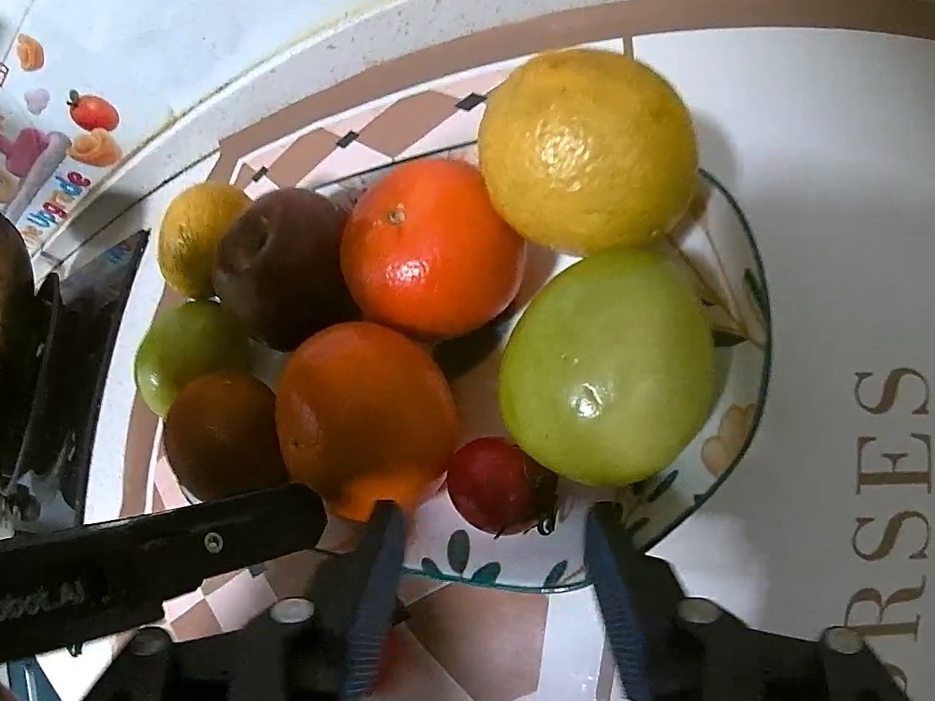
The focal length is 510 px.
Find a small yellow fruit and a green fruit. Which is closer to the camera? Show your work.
Small yellow fruit: pixel (199, 216), depth ≈ 18.6 cm
Green fruit: pixel (607, 363), depth ≈ 10.7 cm
Comparison: 10.7 < 18.6
Closer to the camera: green fruit
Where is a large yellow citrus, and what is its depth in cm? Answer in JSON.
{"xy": [584, 138], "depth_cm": 10.5}
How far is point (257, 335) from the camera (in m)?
0.186
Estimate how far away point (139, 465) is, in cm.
27.6
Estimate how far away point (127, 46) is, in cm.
23.2
